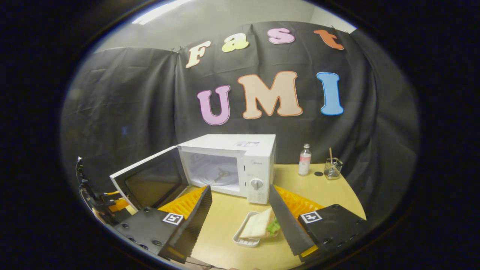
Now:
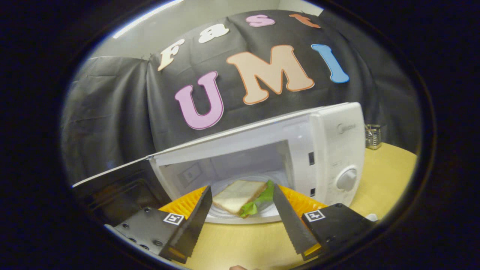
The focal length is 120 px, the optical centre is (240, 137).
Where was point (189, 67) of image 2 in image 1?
[210, 74]
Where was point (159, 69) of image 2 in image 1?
[186, 66]
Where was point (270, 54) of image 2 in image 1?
[274, 80]
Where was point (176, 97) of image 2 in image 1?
[198, 96]
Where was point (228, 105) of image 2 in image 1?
[233, 114]
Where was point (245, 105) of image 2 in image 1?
[244, 118]
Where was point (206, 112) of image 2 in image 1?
[217, 114]
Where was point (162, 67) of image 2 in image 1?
[190, 65]
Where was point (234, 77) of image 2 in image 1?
[241, 93]
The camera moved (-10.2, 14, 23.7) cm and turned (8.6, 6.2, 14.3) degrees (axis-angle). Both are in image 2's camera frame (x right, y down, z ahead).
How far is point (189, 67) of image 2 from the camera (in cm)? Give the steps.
Same point in image 1: (210, 74)
Lens distortion: too large to triangulate
Depth ~ 55.7 cm
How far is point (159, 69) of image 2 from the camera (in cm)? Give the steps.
Same point in image 1: (186, 66)
Lens distortion: too large to triangulate
Depth ~ 61.7 cm
